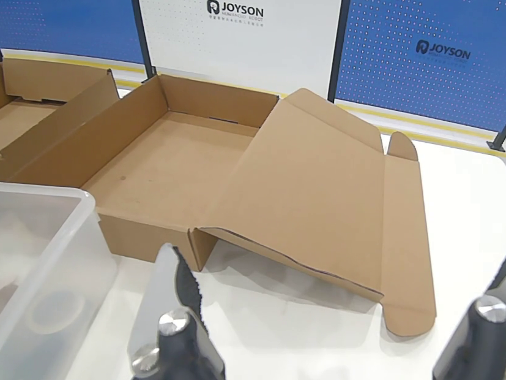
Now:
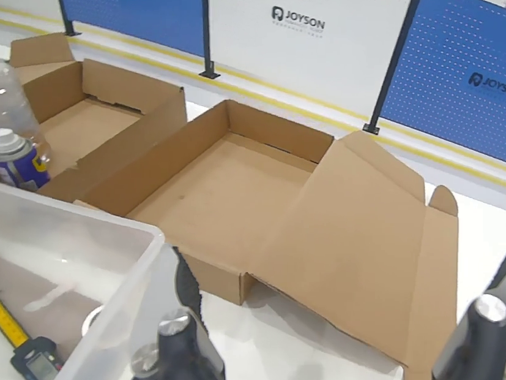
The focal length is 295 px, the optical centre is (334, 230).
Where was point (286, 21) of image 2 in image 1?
[223, 14]
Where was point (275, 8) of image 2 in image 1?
[209, 2]
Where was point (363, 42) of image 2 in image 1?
[305, 25]
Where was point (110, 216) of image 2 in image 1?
[32, 187]
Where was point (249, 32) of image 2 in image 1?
[188, 30]
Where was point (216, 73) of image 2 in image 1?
hidden
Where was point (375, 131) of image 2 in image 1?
hidden
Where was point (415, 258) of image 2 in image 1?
[379, 202]
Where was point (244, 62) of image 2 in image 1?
[188, 63]
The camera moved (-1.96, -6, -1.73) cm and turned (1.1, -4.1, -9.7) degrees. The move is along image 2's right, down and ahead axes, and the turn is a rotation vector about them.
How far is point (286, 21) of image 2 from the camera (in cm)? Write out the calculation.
Same point in image 1: (223, 14)
Lens distortion: too large to triangulate
Estimated depth ~ 209.1 cm
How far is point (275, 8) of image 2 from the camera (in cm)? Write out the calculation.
Same point in image 1: (209, 2)
Lens distortion: too large to triangulate
Estimated depth ~ 204.7 cm
